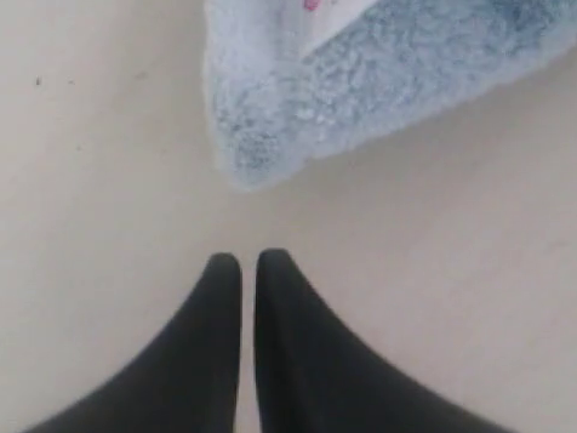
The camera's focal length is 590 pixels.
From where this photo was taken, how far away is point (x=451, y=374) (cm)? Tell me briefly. About 17.3 centimeters from the camera.
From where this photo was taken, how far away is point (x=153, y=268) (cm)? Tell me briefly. About 16.8 centimeters from the camera.
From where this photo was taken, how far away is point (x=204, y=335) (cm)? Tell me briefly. About 8.4 centimeters from the camera.
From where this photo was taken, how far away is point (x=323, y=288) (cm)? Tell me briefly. About 16.9 centimeters from the camera.
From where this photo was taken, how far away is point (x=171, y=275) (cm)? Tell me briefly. About 16.8 centimeters from the camera.
